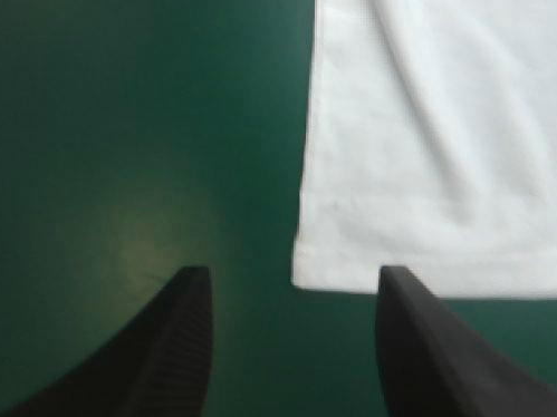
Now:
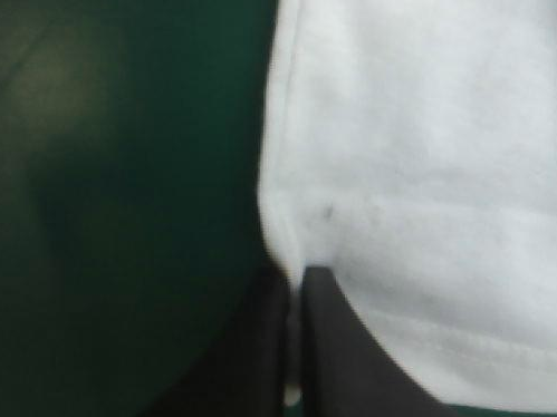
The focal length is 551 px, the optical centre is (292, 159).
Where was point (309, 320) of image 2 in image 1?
on the gripper
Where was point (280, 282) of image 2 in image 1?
on the gripper
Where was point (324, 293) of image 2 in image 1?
on the gripper
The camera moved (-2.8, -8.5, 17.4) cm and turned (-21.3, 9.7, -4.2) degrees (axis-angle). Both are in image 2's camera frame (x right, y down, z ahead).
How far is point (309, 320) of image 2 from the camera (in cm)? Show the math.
Match in image 1: it moves with the camera, so can't triangulate
Estimated depth ≈ 9.3 cm
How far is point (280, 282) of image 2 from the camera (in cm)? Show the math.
Match in image 1: it moves with the camera, so can't triangulate
Estimated depth ≈ 10.6 cm
